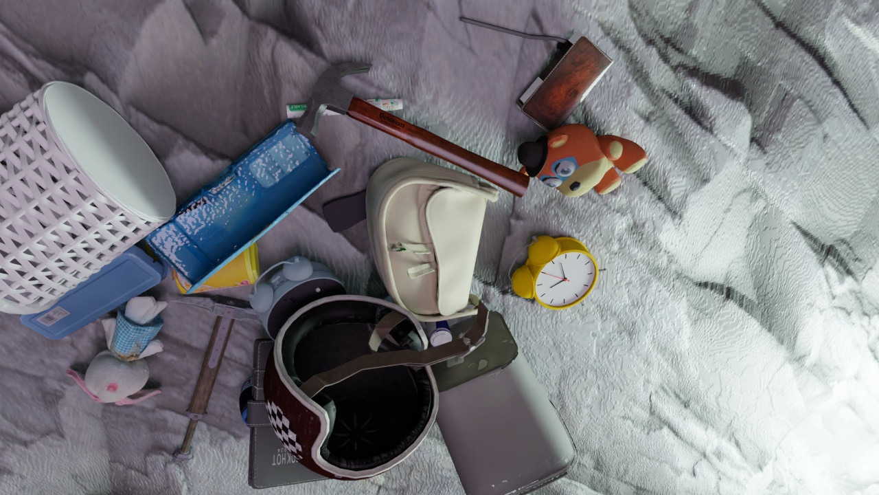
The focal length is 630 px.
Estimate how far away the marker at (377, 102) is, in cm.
80.2
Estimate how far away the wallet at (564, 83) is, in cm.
83.8
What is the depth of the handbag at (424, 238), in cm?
86.0
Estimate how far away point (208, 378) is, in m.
0.940
